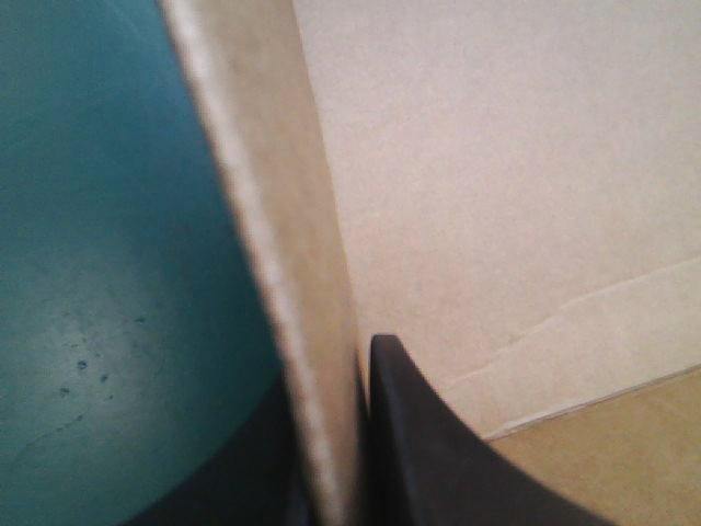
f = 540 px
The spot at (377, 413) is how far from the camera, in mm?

The camera is 99 millimeters from the spot at (377, 413).

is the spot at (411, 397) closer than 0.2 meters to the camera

yes

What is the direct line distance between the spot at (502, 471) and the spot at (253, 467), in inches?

roughly 1.3 inches

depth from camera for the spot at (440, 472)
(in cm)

It's about 6.8 centimeters away.

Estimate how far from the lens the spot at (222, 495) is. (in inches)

It's about 2.5 inches away.

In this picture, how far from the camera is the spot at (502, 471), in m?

Close to 0.069 meters.

